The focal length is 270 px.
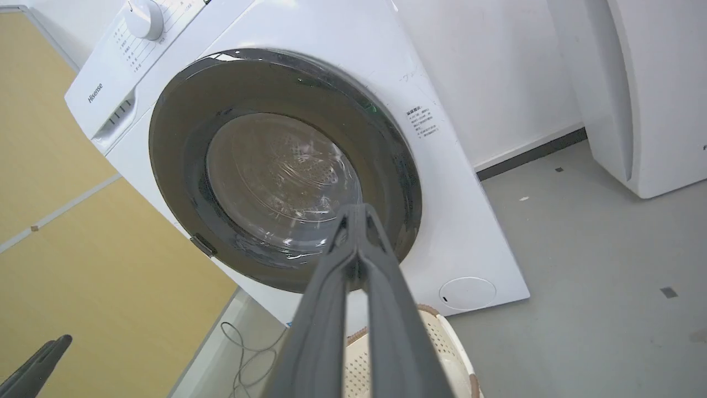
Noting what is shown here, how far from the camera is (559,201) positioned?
2.385ft

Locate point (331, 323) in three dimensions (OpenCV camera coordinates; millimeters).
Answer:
(-5, 30, 65)

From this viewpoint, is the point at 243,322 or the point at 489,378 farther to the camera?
the point at 243,322

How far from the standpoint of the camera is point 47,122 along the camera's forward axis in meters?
0.89

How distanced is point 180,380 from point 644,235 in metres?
1.44

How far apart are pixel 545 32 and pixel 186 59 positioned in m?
0.85

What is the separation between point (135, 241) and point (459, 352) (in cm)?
115.2

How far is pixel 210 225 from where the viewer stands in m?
0.57

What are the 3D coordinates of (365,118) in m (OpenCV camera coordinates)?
(0.017, -0.105, 0.364)

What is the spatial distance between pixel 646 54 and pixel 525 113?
40.5 centimetres

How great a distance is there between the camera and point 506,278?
0.53 metres

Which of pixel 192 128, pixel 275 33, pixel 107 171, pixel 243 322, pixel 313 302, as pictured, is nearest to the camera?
pixel 313 302

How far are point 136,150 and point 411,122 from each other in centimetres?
51.9

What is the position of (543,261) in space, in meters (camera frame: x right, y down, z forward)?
(0.447, 0.152, 0.629)

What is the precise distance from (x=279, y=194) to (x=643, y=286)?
2.347 feet

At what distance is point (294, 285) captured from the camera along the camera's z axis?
1.970ft

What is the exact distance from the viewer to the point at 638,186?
0.57 meters

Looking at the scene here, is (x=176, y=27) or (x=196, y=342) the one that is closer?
(x=176, y=27)

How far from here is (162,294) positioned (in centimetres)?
102.3

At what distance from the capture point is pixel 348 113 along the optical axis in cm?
36.7

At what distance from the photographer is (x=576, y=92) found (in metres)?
0.64

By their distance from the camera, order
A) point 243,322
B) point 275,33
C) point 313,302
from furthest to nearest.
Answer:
point 243,322
point 275,33
point 313,302
